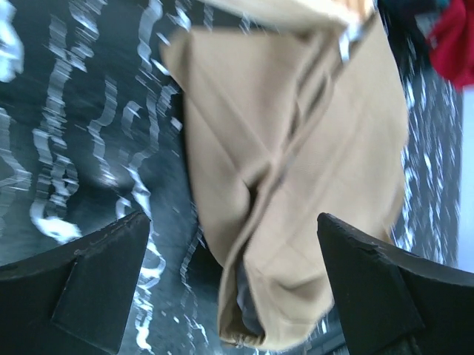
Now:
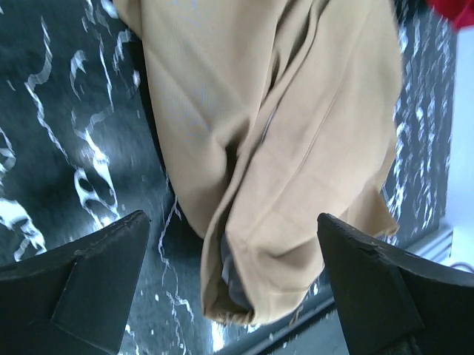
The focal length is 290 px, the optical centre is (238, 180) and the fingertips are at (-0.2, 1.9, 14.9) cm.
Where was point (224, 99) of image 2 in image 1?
[250, 144]
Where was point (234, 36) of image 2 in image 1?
[260, 92]
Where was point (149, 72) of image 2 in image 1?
[187, 118]
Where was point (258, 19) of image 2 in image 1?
[280, 79]
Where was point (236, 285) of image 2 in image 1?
[249, 311]
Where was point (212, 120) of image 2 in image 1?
[239, 161]
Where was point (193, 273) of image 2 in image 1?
[211, 299]
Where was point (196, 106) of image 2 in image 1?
[225, 149]
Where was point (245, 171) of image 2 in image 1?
[264, 208]
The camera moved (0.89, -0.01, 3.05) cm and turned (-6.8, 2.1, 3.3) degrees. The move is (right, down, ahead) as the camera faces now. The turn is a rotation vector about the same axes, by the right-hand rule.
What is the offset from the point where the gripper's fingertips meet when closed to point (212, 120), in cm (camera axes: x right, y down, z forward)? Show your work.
In image 1: (239, 161)
Lens distortion: small
Corrected for the turn = (239, 161) rotated by (6.8, -2.1, -3.3) degrees = (226, 126)
Disparity in x = 226 - 212 = 14 px
Pixels from centre = 226 - 238 = -12 px
Depth = (focal length * move right - pixels from centre * move ahead) / disparity = (290 * 0.89 - (-12) * 3.05) / 14 = (258.1 - (-36.6)) / 14 = 294.7 / 14 = 21.1 cm
Right of the camera = (x - centre x) * depth / focal length = (212 - 238) * 21.1 / 290 = -1.9 cm
Down from the camera = (y - centre y) * depth / focal length = (120 - 180) * 21.1 / 290 = -4.4 cm
Offset = (right, down, depth) - fingertips = (-1.9, -4.4, 21.1) - (-0.2, 1.9, 14.9) = (-1.7, -6.3, 6.2) cm
Between the fingers? no
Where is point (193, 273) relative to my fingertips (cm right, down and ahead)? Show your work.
In image 1: (211, 299)
Lens distortion: small
Corrected for the turn = (211, 299) rotated by (6.8, -2.1, -3.3) degrees = (207, 262)
Disparity in x = 207 - 193 = 14 px
Pixels from centre = 207 - 238 = -31 px
Depth = (focal length * move right - pixels from centre * move ahead) / disparity = (290 * 0.89 - (-31) * 3.05) / 14 = (258.1 - (-94.55)) / 14 = 352.65 / 14 = 25.2 cm
Right of the camera = (x - centre x) * depth / focal length = (193 - 238) * 25.2 / 290 = -3.9 cm
Down from the camera = (y - centre y) * depth / focal length = (273 - 180) * 25.2 / 290 = 8.1 cm
Offset = (right, down, depth) - fingertips = (-3.9, 8.1, 25.2) - (-0.2, 1.9, 14.9) = (-3.7, 6.2, 10.3) cm
Between the fingers? no
